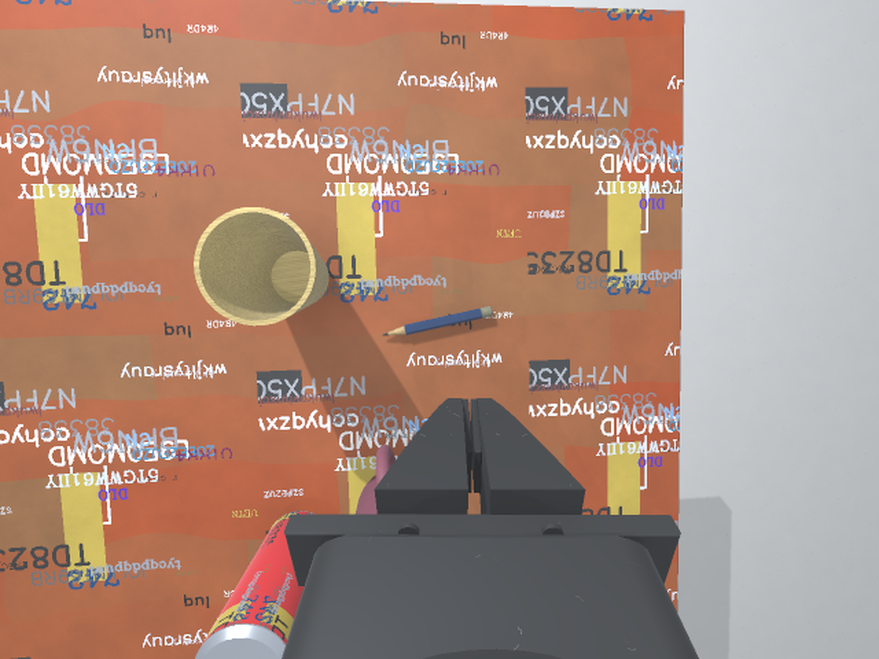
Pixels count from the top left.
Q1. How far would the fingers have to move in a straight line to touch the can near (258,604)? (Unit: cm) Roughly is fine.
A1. approx. 20 centimeters

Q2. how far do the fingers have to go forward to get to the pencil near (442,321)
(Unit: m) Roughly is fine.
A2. approx. 0.19 meters

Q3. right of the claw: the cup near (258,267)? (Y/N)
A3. N

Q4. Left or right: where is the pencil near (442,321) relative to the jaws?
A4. left

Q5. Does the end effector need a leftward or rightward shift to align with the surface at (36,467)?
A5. left

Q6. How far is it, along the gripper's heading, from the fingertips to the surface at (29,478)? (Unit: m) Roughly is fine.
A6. approx. 0.12 meters

